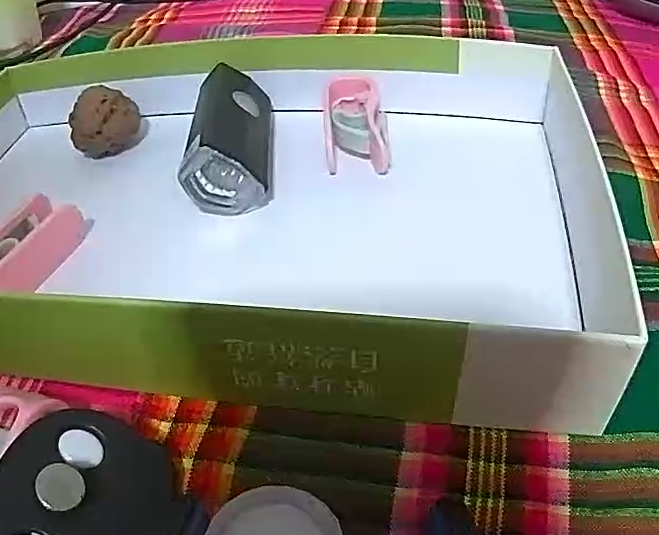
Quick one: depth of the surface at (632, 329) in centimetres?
11.7 centimetres.
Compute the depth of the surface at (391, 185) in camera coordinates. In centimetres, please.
20.9 centimetres.
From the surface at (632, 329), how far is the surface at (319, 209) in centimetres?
11.2 centimetres.
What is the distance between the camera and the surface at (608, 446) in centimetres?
13.1 centimetres.
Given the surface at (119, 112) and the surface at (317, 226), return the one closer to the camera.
The surface at (317, 226).
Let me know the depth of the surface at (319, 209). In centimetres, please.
20.2 centimetres.
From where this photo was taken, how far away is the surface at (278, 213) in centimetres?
20.2 centimetres.
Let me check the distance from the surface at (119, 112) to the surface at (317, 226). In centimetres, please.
10.0 centimetres.
